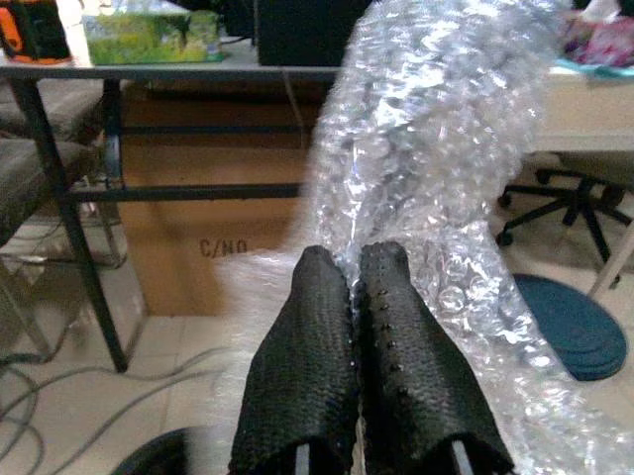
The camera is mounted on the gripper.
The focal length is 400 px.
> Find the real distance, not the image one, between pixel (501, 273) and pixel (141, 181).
915 millimetres
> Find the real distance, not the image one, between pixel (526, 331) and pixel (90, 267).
911 millimetres
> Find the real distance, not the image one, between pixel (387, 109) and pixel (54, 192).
836 millimetres
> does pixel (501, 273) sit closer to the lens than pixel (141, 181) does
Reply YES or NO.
YES
